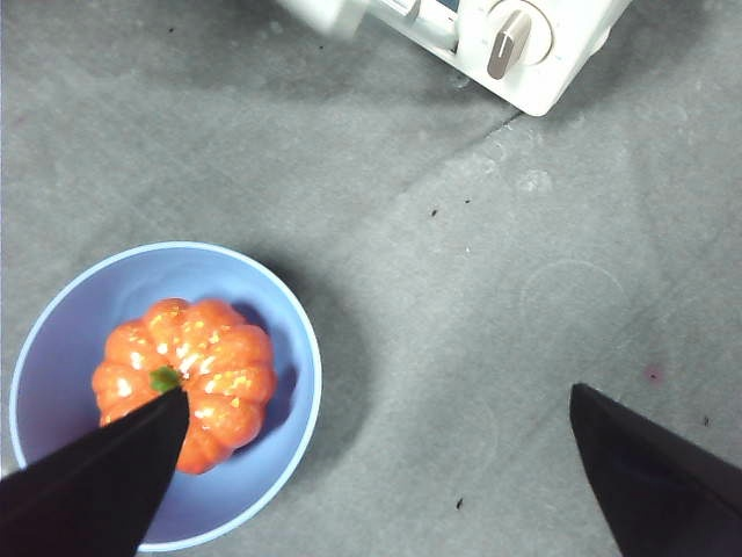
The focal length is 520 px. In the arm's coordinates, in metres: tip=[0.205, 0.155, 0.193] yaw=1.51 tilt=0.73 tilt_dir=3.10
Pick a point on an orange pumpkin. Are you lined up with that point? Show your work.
Orange pumpkin: pixel (199, 347)
Where the gripper would land, going straight down: (382, 441)
Error right in the picture ≈ -0.083 m
Error up in the picture ≈ 0.036 m
Picture right, in the arm's axes = (cos(yaw), sin(yaw)) = (cos(1.51), sin(1.51)) = (0.061, 0.998)
Picture up, in the arm's axes = (-sin(yaw), cos(yaw)) = (-0.998, 0.061)
Move = error right · picture right + error up · picture up = -0.083 · (0.061, 0.998) + 0.036 · (-0.998, 0.061) = (-0.041, -0.081) m
Target = tip + move = (0.205, 0.155) + (-0.041, -0.081) = (0.164, 0.074) m
Distance to move = √((-0.041)² + (-0.081)²) = 0.091 m
Lined up (within 0.02 m)? 0.091 ≥ 0.02, so no
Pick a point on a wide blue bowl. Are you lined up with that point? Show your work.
Wide blue bowl: pixel (52, 400)
Where the gripper would land, going straight down: (382, 441)
Error right in the picture ≈ -0.153 m
Error up in the picture ≈ 0.013 m
Picture right, in the arm's axes = (cos(yaw), sin(yaw)) = (cos(1.51), sin(1.51)) = (0.061, 0.998)
Picture up, in the arm's axes = (-sin(yaw), cos(yaw)) = (-0.998, 0.061)
Move = error right · picture right + error up · picture up = -0.153 · (0.061, 0.998) + 0.013 · (-0.998, 0.061) = (-0.022, -0.152) m
Target = tip + move = (0.205, 0.155) + (-0.022, -0.152) = (0.183, 0.003) m
Distance to move = √((-0.022)² + (-0.152)²) = 0.154 m
Lined up (within 0.02 m)? 0.154 ≥ 0.02, so no
